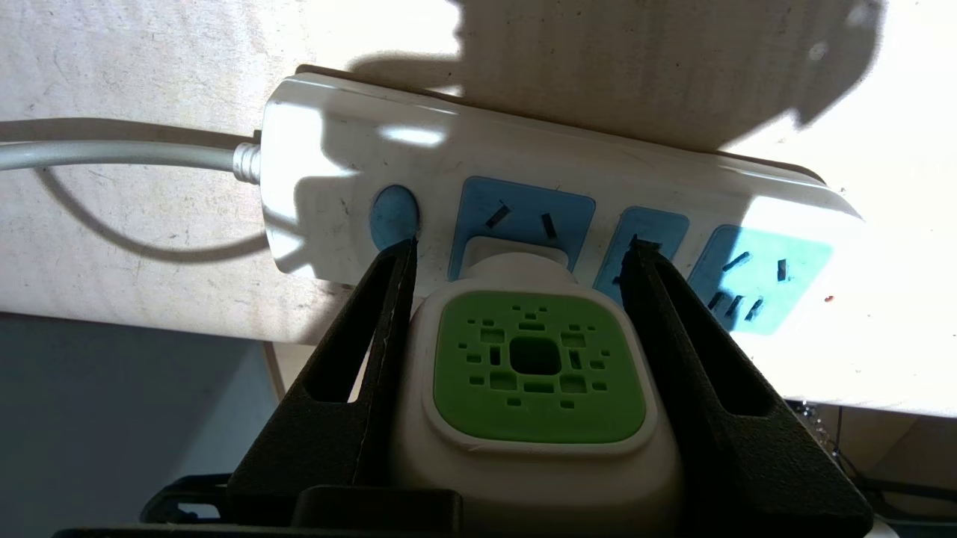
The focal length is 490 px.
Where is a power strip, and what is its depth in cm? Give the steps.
Position in the image: (503, 176)
Edges: (261, 165), (839, 281)
Apparent span = √((839 − 261)² + (281 − 165)²) = 590 px
True span ≈ 17.5 cm
Distance = focal length × true span ÷ apparent span = 490 × 17.5 ÷ 590 = 14.5 cm
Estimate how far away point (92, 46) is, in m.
0.141
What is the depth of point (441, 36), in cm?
13.8
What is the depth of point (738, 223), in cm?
14.0
